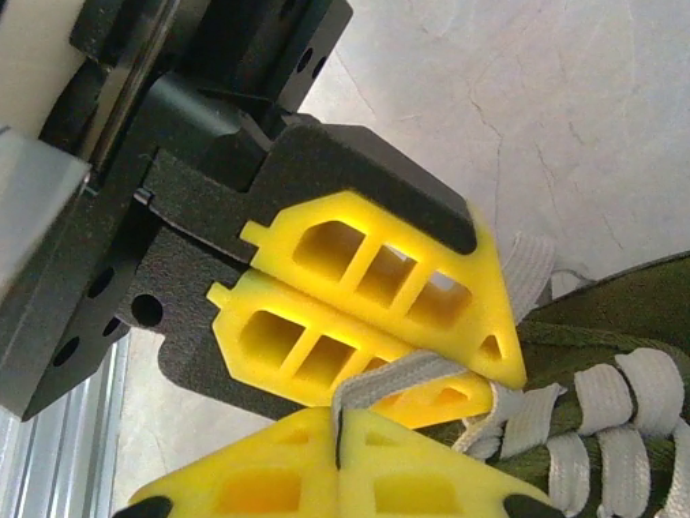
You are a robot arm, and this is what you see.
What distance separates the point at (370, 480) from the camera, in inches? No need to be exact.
3 inches
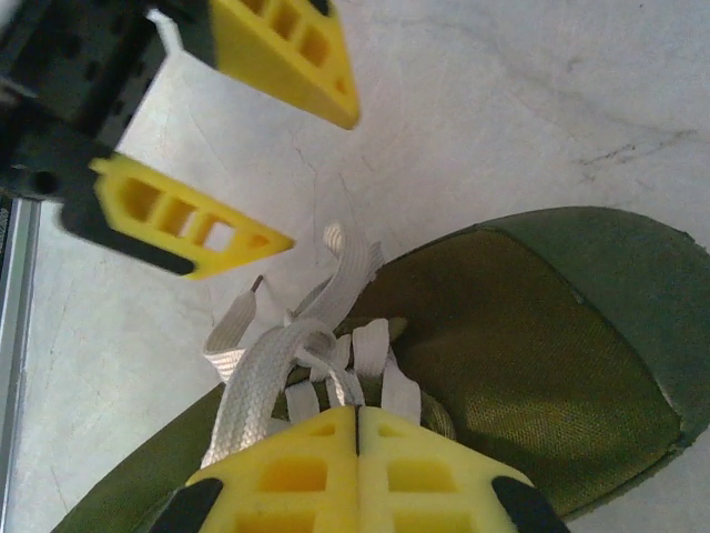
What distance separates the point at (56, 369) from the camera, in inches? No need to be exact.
11 inches
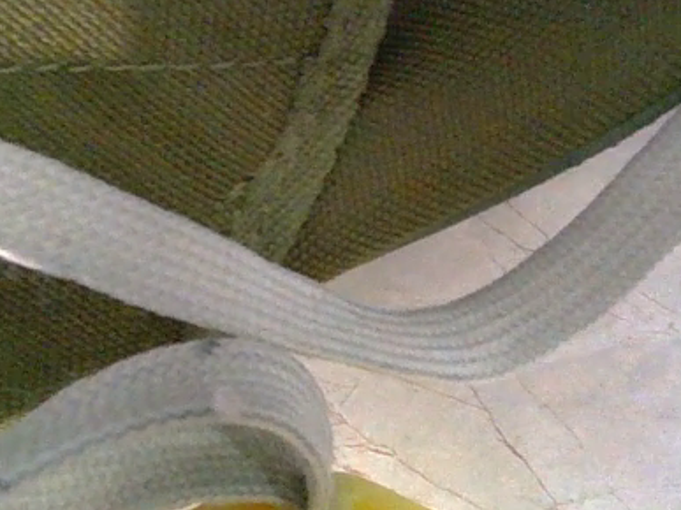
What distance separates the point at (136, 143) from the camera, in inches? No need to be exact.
3 inches
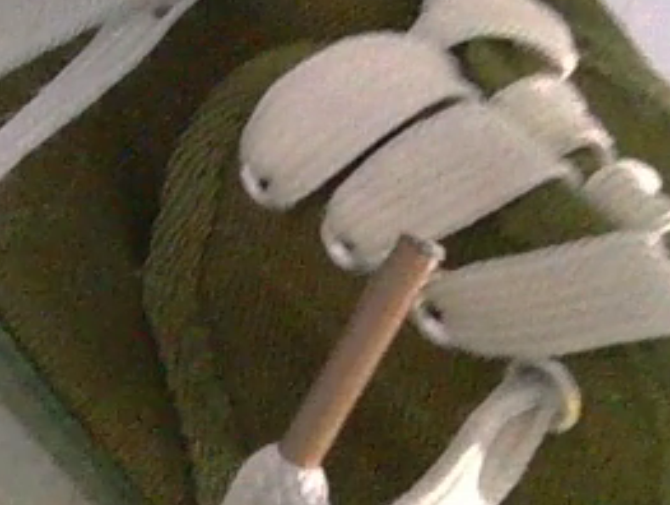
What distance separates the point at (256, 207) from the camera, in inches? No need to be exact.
4 inches
